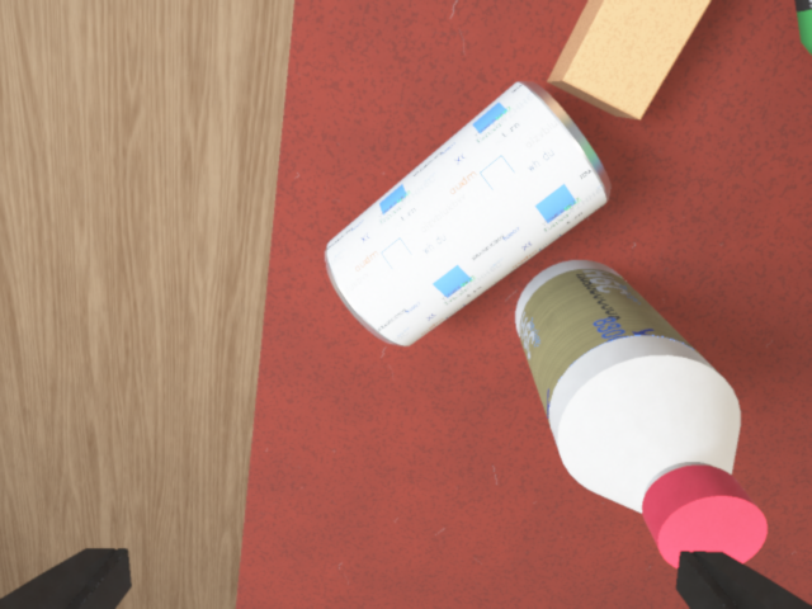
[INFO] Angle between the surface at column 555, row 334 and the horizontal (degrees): 90 deg
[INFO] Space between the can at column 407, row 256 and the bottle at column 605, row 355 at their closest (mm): 25 millimetres
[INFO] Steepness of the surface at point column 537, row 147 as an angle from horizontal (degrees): 20 deg
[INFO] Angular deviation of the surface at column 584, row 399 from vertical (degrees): 32 deg
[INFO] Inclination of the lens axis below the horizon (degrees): 67 deg
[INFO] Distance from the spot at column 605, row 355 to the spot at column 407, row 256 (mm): 88 millimetres
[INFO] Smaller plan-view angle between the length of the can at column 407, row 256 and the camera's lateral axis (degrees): 40 deg
